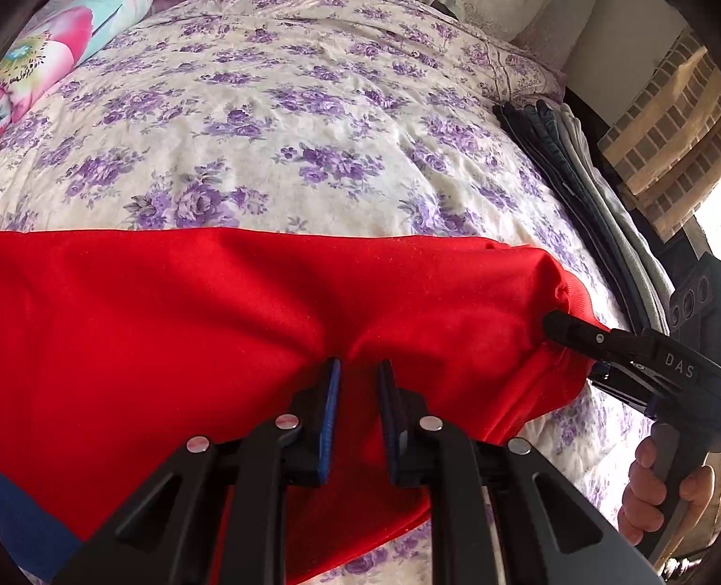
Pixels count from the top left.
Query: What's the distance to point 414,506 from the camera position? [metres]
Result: 0.087 metres
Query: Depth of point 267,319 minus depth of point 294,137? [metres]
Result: -0.065 metres
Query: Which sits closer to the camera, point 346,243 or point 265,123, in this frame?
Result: point 346,243
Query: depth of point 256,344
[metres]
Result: 0.105 metres
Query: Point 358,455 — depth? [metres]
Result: 0.096 metres
